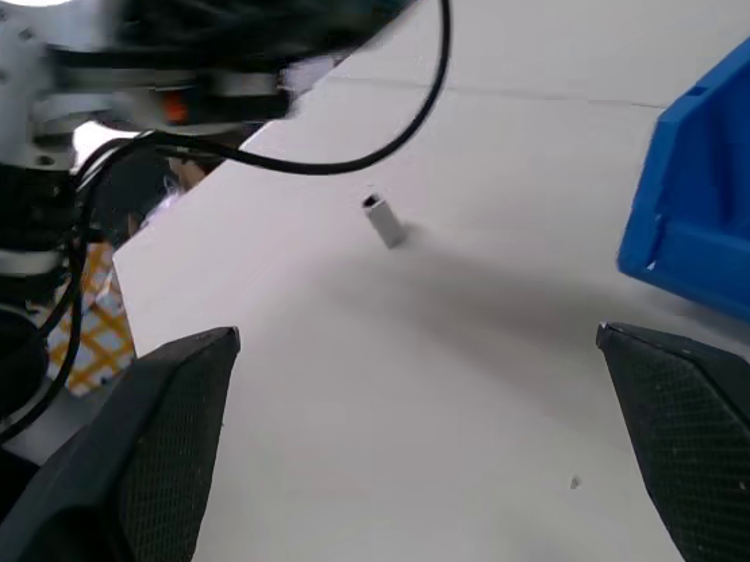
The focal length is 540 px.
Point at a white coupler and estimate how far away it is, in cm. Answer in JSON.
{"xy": [381, 220], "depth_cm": 36.1}
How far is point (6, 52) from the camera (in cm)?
22.2
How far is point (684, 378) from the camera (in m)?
0.07
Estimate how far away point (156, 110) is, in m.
0.20
